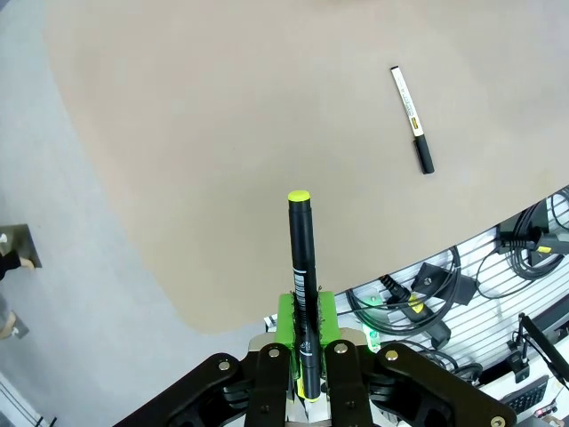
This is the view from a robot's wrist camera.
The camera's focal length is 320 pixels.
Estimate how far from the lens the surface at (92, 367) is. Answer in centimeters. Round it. roughly 173 cm
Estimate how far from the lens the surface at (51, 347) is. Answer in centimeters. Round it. roughly 170 cm
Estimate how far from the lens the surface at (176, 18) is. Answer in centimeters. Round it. roughly 32 cm
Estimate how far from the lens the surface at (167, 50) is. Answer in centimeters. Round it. roughly 34 cm
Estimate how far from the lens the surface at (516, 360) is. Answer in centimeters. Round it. roughly 64 cm
